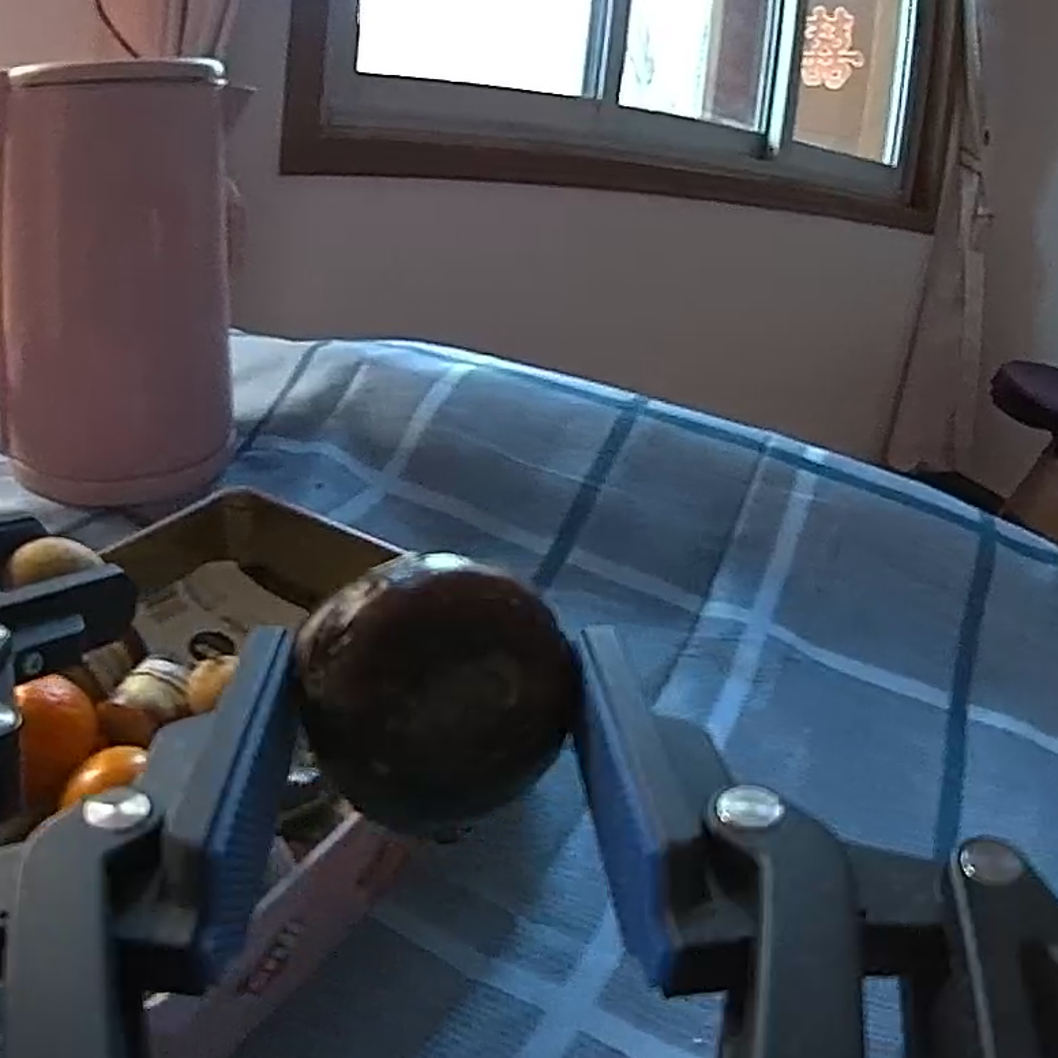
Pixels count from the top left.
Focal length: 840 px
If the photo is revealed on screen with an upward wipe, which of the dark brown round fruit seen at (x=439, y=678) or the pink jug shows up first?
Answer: the dark brown round fruit
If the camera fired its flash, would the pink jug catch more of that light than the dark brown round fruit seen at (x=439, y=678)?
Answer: no
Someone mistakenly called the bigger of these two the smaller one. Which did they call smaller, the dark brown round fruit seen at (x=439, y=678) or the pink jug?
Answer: the pink jug
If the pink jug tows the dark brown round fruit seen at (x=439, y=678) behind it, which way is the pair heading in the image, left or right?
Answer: left
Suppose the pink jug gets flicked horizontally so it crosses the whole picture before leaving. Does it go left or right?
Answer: right
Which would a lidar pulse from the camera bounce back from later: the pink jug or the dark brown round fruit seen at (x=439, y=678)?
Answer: the pink jug
